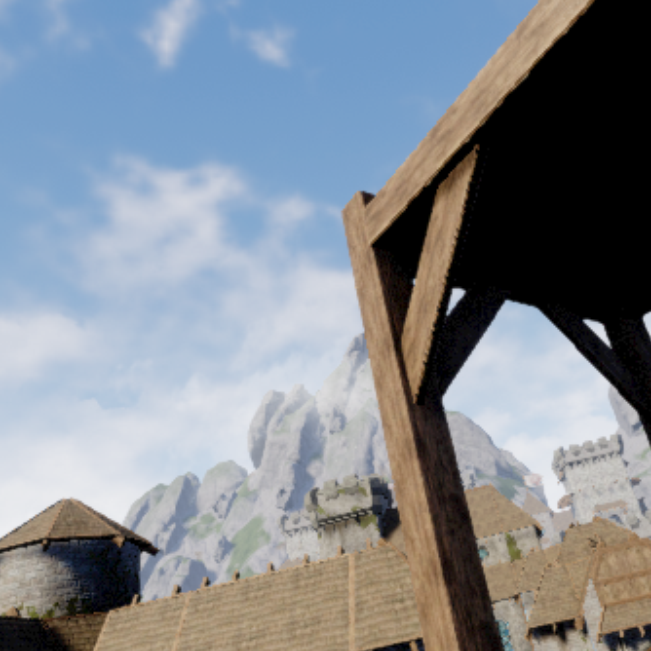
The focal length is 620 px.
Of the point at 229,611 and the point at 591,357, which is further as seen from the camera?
the point at 229,611

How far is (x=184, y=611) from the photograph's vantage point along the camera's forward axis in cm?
2203

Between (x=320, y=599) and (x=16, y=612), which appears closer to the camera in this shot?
(x=320, y=599)

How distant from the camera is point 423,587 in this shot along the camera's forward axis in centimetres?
332

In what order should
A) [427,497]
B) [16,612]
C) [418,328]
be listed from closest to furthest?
[427,497] < [418,328] < [16,612]

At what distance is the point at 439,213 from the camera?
382cm

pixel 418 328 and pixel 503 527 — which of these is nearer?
pixel 418 328

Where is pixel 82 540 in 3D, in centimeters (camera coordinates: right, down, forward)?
(-879, 809, 2445)

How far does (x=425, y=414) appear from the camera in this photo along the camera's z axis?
377 cm

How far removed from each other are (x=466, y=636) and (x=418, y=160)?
110 inches

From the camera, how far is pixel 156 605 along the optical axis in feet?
74.6

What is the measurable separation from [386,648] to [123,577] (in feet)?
37.5

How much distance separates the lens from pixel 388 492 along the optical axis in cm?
6700

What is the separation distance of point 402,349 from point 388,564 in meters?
18.6

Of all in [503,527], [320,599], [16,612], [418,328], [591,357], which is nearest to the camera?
[418,328]

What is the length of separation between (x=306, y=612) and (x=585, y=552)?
29.9 metres

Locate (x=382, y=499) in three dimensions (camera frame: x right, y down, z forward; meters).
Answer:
(6.50, 18.53, 65.03)

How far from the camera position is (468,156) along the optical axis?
3.65 meters

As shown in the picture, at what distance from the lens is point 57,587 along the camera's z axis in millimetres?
23364

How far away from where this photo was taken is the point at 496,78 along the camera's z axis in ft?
11.2

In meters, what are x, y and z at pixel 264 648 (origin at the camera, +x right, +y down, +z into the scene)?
(-1.77, 10.11, 19.55)

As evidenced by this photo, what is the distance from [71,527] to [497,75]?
25.5m

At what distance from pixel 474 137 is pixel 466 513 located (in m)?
2.18
